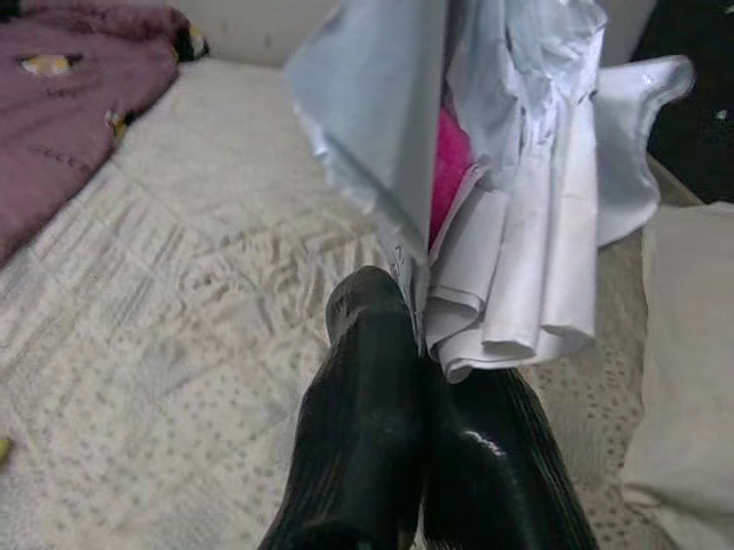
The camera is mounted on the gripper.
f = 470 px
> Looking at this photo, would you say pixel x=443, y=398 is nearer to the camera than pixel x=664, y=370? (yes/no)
yes
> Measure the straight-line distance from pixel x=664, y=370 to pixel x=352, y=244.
approximately 43.0 centimetres
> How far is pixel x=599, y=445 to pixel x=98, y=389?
approximately 52.5 centimetres
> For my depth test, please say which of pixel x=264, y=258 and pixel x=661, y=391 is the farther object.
pixel x=264, y=258
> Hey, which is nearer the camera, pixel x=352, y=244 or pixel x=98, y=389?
pixel x=98, y=389
